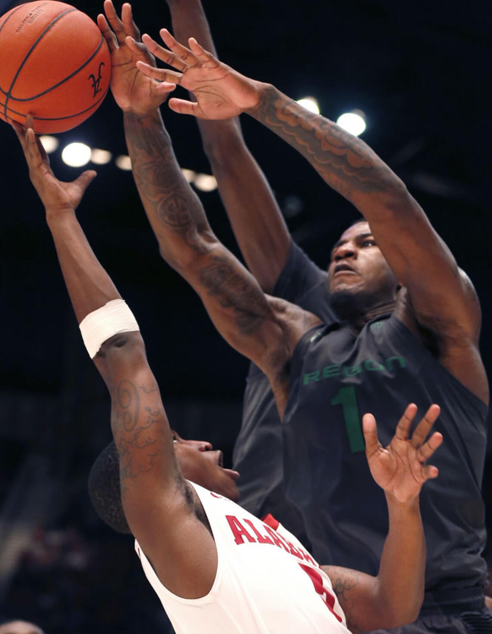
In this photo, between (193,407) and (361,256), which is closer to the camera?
(361,256)

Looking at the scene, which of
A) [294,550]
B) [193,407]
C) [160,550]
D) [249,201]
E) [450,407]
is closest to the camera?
[160,550]

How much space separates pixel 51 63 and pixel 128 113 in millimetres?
515

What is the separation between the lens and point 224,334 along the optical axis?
3164 millimetres

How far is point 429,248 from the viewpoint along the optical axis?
2678 mm

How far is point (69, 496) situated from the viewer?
10.4 meters

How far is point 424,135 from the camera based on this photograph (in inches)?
262

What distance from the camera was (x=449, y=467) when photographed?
2673mm

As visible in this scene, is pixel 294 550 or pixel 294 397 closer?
pixel 294 550

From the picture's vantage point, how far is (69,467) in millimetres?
10431

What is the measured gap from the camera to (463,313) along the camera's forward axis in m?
2.74

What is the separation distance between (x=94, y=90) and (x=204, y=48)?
2.87 feet

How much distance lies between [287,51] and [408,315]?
141 inches

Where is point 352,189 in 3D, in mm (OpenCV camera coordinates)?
(314, -379, 2633)

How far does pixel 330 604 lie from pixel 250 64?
184 inches

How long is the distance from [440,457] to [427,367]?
28cm

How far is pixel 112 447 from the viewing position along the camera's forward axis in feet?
7.79

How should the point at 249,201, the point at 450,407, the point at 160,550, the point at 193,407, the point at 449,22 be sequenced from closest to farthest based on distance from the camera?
1. the point at 160,550
2. the point at 450,407
3. the point at 249,201
4. the point at 449,22
5. the point at 193,407

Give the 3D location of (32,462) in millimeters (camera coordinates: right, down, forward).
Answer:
(-2622, 1785, 10910)

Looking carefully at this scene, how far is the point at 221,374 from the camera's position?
11381 mm

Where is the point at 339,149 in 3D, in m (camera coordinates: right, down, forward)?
(0.28, -0.50, 2.65)

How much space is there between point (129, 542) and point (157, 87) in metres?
8.81

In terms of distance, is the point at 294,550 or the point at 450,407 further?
the point at 450,407
